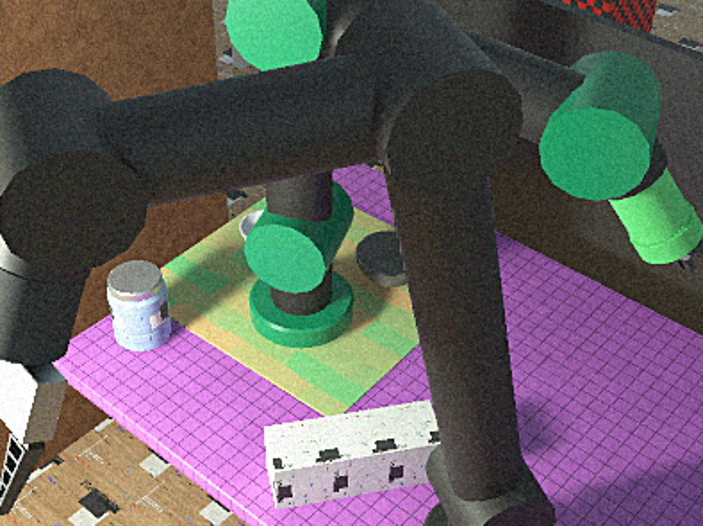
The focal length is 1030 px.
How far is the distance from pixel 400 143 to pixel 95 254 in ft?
0.730

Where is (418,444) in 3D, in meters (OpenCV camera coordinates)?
(0.077, 0.209, 1.181)

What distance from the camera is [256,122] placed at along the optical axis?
0.684m

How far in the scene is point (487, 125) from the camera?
689 mm

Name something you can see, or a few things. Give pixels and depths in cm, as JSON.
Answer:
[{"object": "bowl", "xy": [380, 259], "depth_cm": 152.3}, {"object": "jar", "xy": [138, 305], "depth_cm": 132.6}, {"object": "box", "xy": [350, 453], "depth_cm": 116.9}]

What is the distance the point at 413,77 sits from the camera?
66.0cm

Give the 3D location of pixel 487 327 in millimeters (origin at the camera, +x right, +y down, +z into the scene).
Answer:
(112, 53, 849)

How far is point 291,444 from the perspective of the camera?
117.7 centimetres

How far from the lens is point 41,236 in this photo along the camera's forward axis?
683mm

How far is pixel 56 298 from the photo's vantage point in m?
0.724

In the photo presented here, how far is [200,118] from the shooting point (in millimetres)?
684

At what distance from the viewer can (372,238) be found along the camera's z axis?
4.956 feet

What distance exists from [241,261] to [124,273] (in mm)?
226
